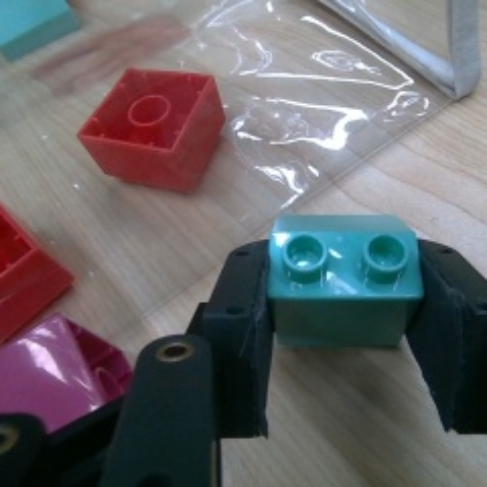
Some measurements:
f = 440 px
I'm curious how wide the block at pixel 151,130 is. 37 millimeters
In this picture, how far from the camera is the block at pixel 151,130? 128 millimeters
